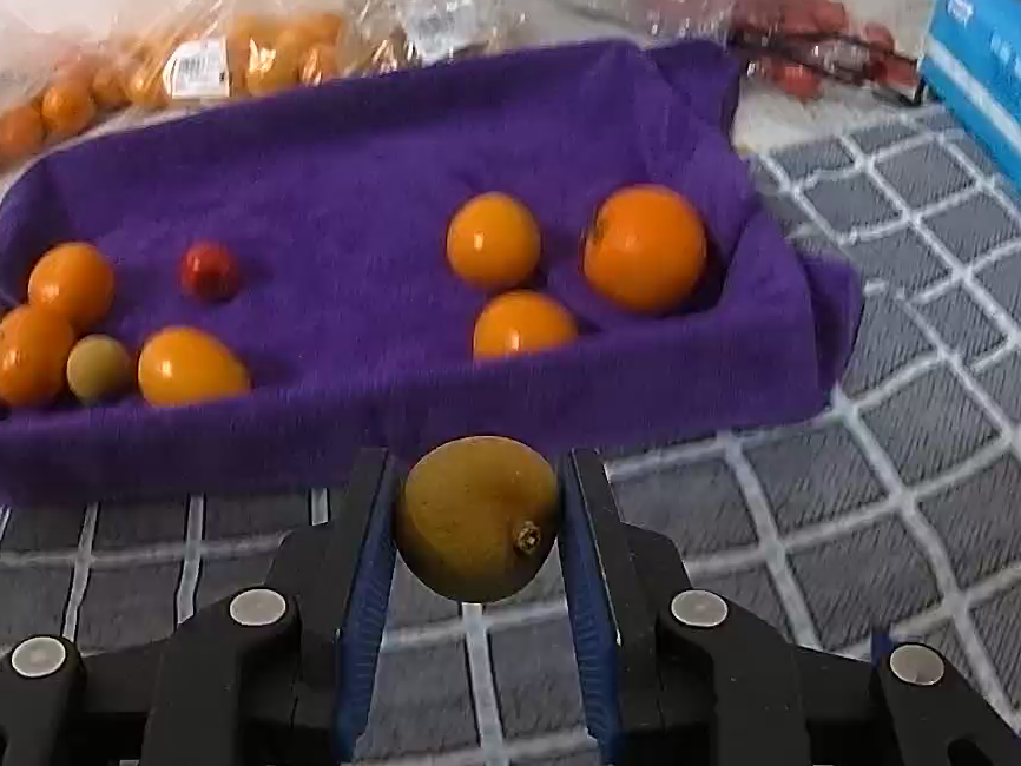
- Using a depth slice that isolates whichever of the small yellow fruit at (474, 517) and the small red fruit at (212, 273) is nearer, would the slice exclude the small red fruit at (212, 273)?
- yes
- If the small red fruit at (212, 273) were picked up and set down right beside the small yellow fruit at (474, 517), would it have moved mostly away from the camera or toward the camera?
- toward the camera
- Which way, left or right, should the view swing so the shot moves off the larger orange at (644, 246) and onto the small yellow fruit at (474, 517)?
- left
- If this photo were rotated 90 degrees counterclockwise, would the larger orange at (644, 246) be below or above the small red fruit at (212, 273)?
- above
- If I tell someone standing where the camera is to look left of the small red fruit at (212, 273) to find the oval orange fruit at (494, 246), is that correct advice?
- no
